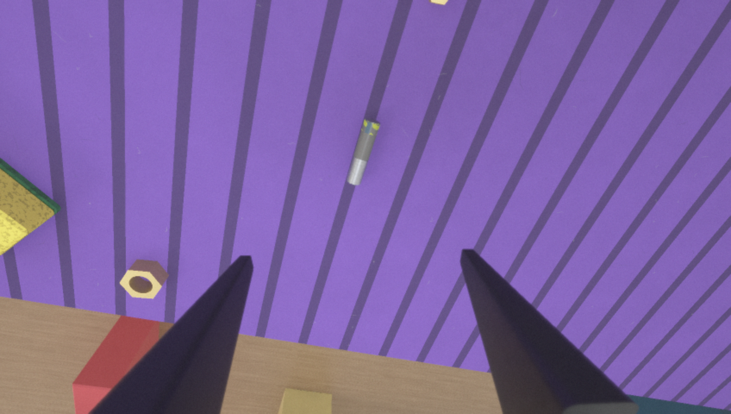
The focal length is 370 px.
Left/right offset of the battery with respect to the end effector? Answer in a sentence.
Laterally, the battery lies away from the gripper tips by 0.6 centimeters right.

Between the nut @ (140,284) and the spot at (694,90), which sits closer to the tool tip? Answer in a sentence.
Of the nut @ (140,284) and the spot at (694,90), the one the claw is nearest to is the nut @ (140,284).

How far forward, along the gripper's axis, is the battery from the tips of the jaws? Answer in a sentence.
To be level with the battery, the gripper must still advance 11.3 centimeters.

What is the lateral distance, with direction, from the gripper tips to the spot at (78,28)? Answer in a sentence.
Taken left-right from the claw, the spot at (78,28) is located 15.3 centimeters left.

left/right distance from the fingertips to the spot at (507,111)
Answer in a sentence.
The left/right displacement of the spot at (507,111) relative to the tool tip is 10.1 centimeters right.

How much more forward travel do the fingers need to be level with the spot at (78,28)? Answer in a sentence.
Counting only the direction the gripper points, the spot at (78,28) is ahead of the jaw tips by 12.4 centimeters.

